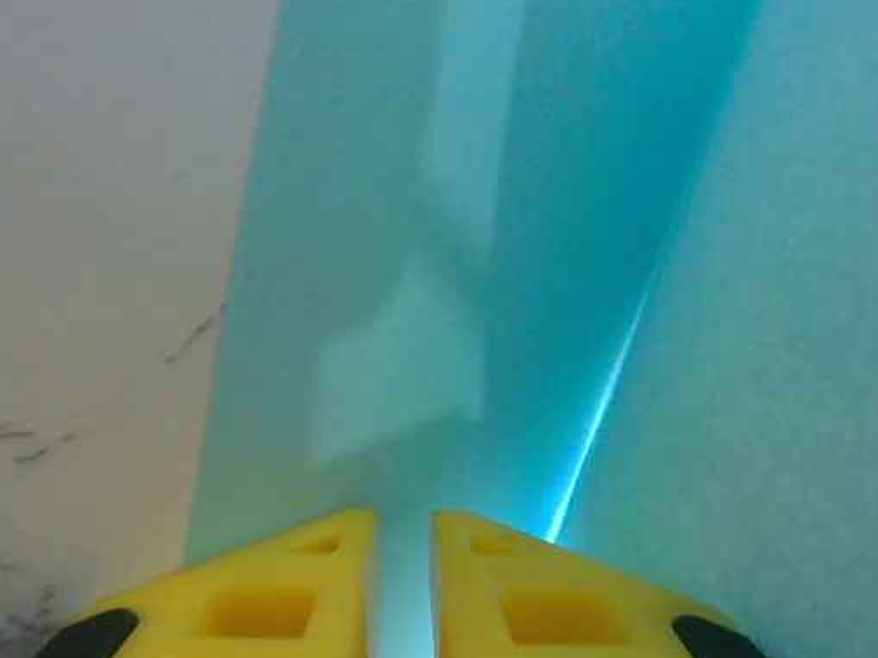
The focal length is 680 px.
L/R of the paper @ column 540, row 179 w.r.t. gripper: right
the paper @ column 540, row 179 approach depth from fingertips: 2.1cm
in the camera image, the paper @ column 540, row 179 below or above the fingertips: above
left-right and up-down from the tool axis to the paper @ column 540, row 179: right 1.8cm, up 4.6cm
